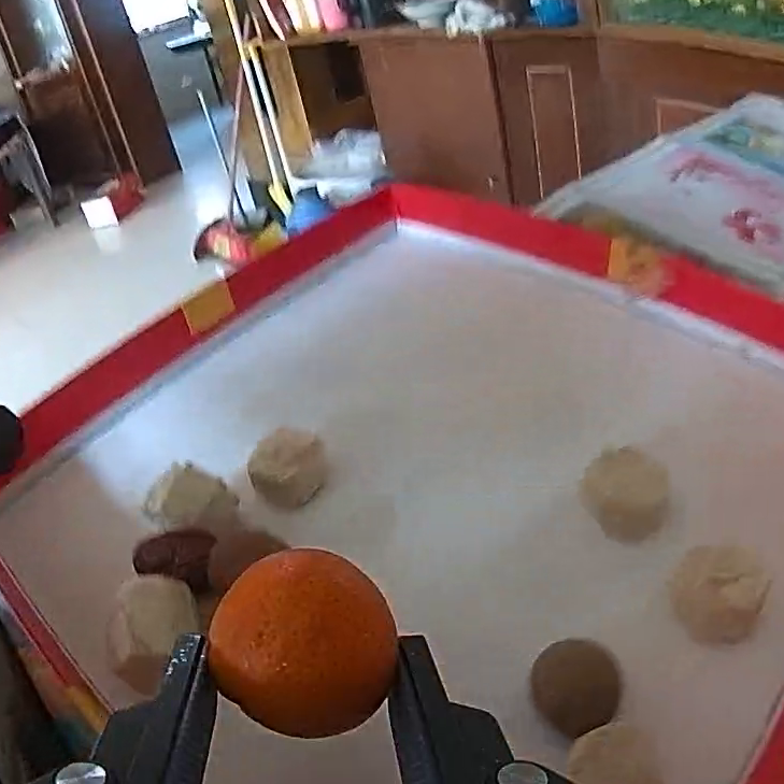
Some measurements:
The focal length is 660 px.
Edge to edge, the orange at x=305, y=635 spans 3.2 centimeters.
Taking depth into account, the orange at x=305, y=635 and the brown ball at x=574, y=678 are 7.1 centimeters apart.
The orange at x=305, y=635 sits 10.2 centimeters from the camera.
